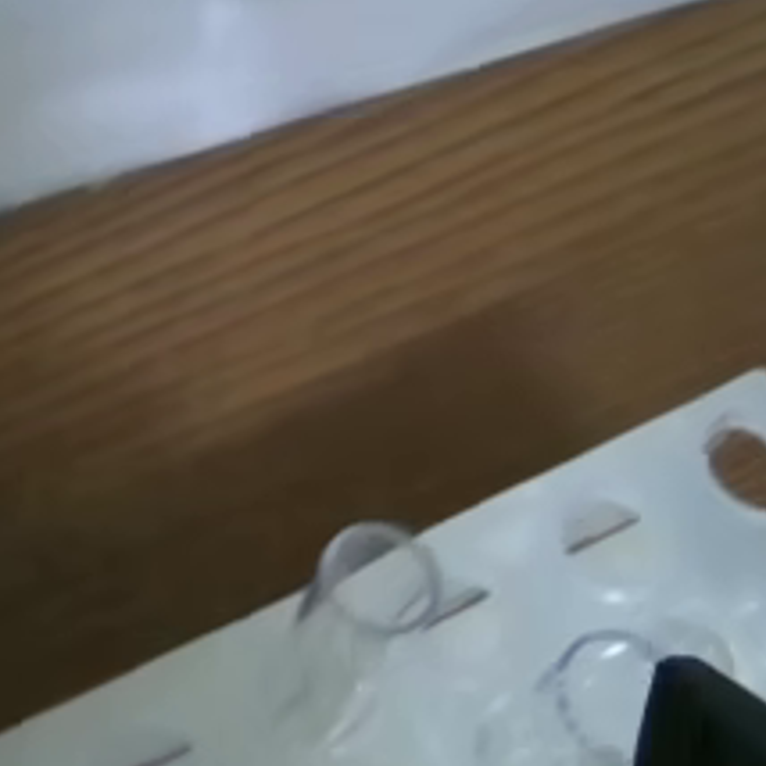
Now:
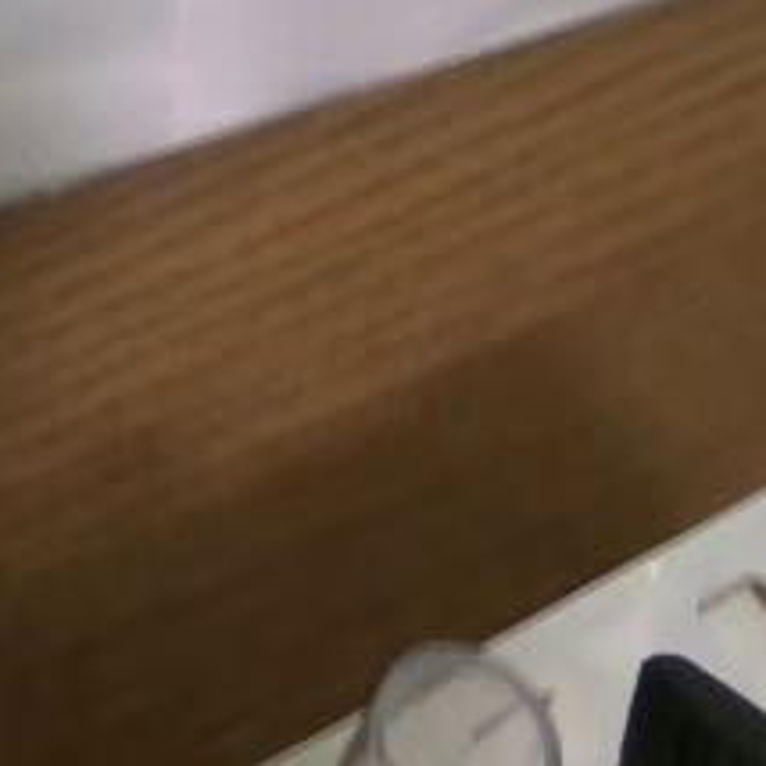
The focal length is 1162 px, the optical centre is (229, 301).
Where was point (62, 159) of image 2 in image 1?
[105, 158]
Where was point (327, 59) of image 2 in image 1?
[328, 77]
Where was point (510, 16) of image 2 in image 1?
[485, 40]
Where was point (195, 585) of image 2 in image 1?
[209, 509]
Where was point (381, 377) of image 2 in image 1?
[364, 345]
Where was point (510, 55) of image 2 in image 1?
[485, 73]
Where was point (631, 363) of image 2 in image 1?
[572, 338]
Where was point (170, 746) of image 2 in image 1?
[187, 632]
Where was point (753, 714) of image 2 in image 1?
on the gripper
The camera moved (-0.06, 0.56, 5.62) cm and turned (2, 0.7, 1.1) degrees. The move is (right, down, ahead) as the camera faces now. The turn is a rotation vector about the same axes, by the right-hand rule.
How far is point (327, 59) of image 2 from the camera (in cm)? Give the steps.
Match in image 1: (328, 77)
Lens distortion: small
Without the rotation = (328, 77) rotated by (-2, -0.7, -1.1) degrees = (309, 117)
Disparity in y = 117 - 59 = 58 px
Pixels from centre = 117 - 301 = -184 px
Depth = (focal length * move down - pixels from centre * move ahead) / disparity = (1162 * 0.56 - (-184) * 5.62) / 58 = (650.72 - (-1034.08)) / 58 = 1684.8 / 58 = 29.0 cm
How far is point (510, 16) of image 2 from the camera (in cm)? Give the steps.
Match in image 1: (485, 40)
Lens distortion: small
Without the rotation = (485, 40) rotated by (-2, -0.7, -1.1) degrees = (464, 78)
Disparity in y = 78 - 16 = 62 px
Pixels from centre = 78 - 301 = -223 px
Depth = (focal length * move down - pixels from centre * move ahead) / disparity = (1162 * 0.56 - (-223) * 5.62) / 62 = (650.72 - (-1253.26)) / 62 = 1903.98 / 62 = 30.7 cm
